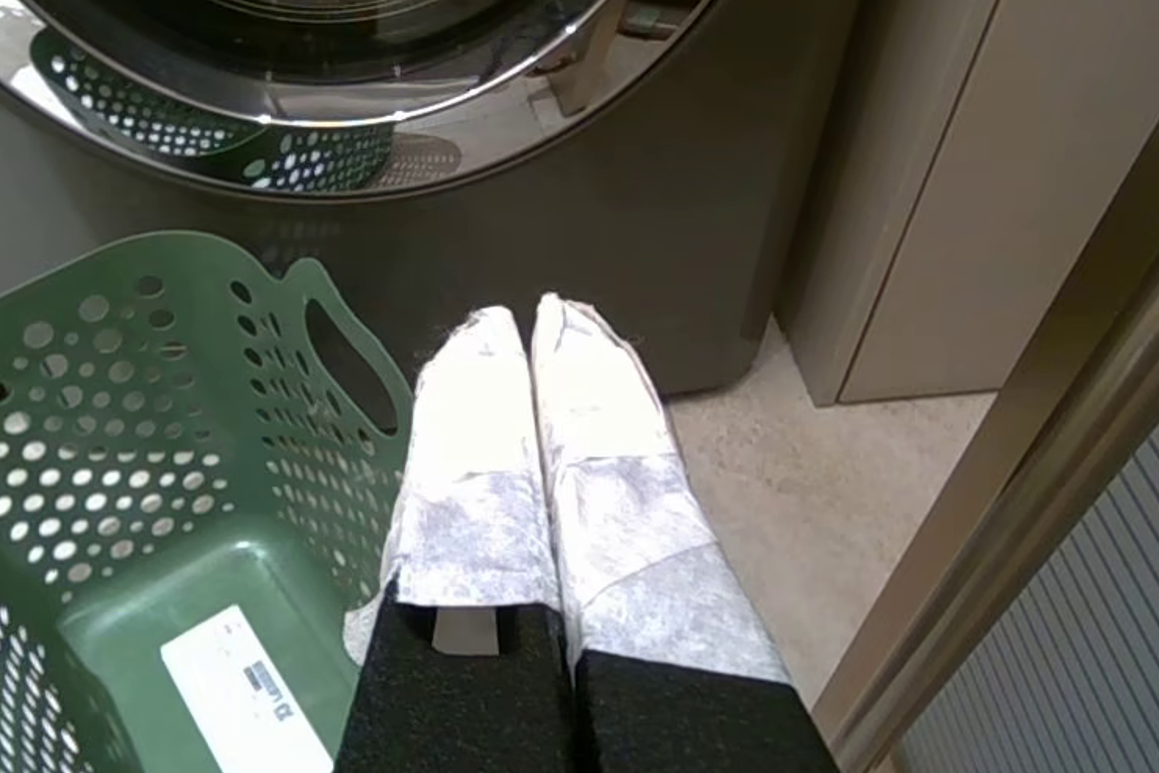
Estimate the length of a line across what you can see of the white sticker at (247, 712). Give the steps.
True size ≈ 6.7 cm
Opposite edges: (204, 738), (286, 689)
Size in pixels = √((286 - 204)² + (738 - 689)²) = 96 px
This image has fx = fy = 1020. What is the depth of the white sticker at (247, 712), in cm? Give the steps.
Depth = focal length × true size / size in pixels = 1020 × 6.7 / 96 = 71.2 cm
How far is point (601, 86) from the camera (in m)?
0.618
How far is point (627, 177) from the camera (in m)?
0.689
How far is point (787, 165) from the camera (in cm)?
70.1
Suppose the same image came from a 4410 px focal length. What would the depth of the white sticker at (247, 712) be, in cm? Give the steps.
Depth = focal length × true size / size in pixels = 4410 × 6.7 / 96 = 307.8 cm
